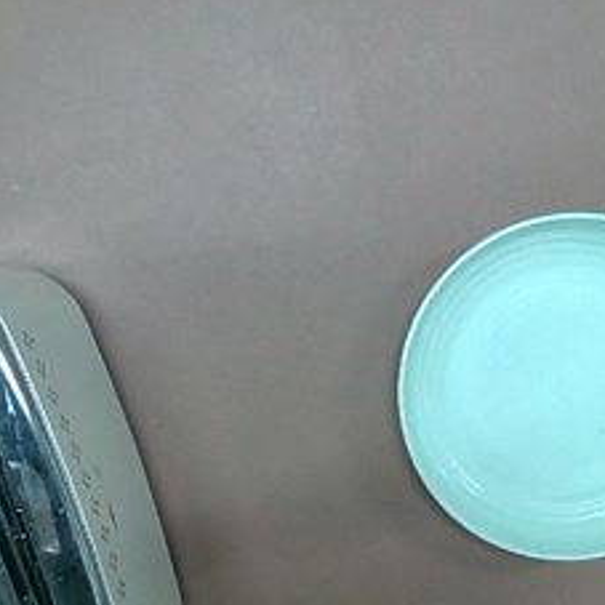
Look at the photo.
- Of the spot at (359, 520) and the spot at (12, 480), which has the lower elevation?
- The spot at (359, 520)
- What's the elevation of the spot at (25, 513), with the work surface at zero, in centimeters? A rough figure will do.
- 18 centimeters
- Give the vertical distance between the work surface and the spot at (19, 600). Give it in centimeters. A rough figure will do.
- 18 centimeters
